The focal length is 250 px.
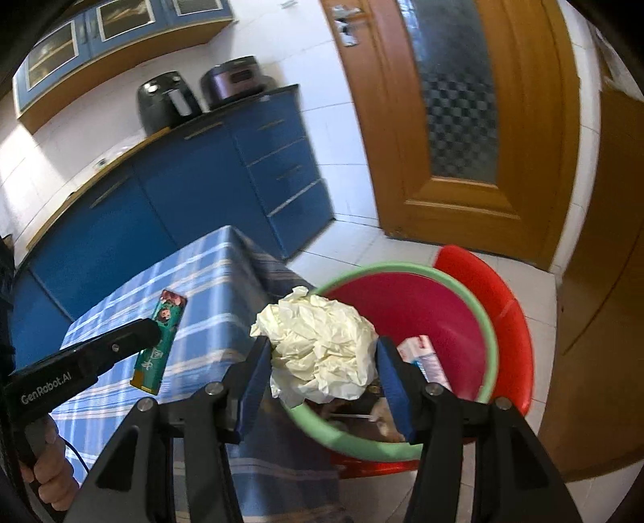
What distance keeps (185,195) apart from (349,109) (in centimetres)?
72.3

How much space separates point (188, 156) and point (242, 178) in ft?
0.802

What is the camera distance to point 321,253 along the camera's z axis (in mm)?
1196

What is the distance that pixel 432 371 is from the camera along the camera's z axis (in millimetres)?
296

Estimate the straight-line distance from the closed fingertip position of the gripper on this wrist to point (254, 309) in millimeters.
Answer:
213

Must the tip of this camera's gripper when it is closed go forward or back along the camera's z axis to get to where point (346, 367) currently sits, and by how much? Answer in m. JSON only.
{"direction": "back", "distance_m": 0.029}

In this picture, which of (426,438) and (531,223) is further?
(531,223)

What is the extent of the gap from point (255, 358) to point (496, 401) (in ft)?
0.310

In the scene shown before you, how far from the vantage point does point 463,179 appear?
2.438ft

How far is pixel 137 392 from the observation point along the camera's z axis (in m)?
0.198

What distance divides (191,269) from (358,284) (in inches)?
9.67

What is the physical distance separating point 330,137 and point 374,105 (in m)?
0.339

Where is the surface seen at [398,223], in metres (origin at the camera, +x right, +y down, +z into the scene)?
(0.337, -0.244, 1.037)

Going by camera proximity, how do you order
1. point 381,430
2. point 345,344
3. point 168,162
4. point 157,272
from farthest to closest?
1. point 168,162
2. point 157,272
3. point 381,430
4. point 345,344

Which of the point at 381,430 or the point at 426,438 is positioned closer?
the point at 426,438

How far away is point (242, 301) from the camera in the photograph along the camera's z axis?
294mm

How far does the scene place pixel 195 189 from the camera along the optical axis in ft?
2.398

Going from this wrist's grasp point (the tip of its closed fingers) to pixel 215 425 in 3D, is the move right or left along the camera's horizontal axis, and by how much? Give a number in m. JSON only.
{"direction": "left", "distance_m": 0.033}

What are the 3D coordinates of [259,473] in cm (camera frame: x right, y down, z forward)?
(-4.5, 14.0, 13.4)

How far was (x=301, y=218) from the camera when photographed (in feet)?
3.830

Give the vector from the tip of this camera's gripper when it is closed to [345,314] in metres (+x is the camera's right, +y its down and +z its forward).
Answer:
(0.010, -0.020, -0.016)

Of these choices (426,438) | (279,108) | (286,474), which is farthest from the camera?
(279,108)

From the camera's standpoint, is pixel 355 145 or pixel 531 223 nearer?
pixel 531 223

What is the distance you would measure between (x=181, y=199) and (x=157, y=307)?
28.16 inches

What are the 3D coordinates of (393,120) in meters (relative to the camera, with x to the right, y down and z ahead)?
(0.248, -0.552, 0.709)

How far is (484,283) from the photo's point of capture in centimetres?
27.2

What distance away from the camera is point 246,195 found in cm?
90.3
